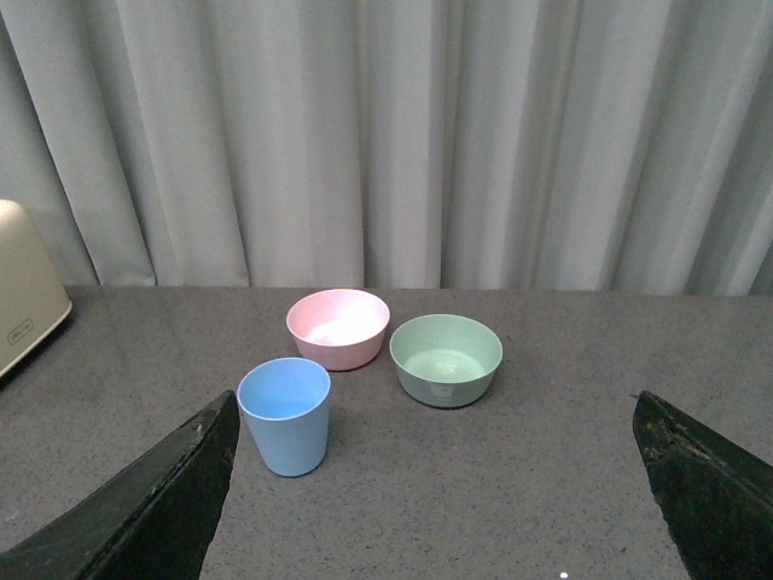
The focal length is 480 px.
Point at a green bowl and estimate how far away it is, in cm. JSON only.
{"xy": [447, 355], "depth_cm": 55.6}
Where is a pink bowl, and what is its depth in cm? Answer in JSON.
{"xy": [336, 326], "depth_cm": 60.7}
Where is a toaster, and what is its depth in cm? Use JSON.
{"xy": [36, 305], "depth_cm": 56.8}
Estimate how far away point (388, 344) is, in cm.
58.5
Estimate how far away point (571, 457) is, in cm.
43.7
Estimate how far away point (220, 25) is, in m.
0.55
